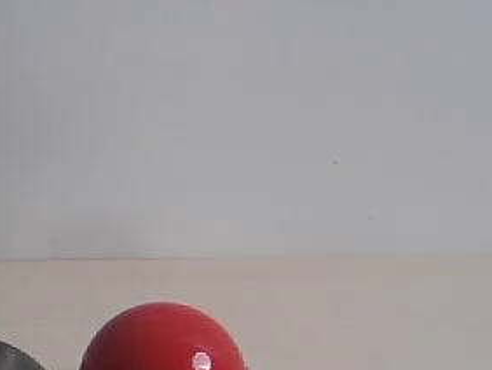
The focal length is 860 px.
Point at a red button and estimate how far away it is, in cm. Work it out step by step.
Position in the image: (161, 365)
Edges: (82, 363), (245, 363)
Apparent size = 245 − 82 = 163 px
Physical size ≈ 8.9 cm
Depth = focal length × physical size / apparent size = 860 × 8.9 / 163 = 47.0 cm
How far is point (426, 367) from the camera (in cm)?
55.5
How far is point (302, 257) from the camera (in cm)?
72.2
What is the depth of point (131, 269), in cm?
71.5
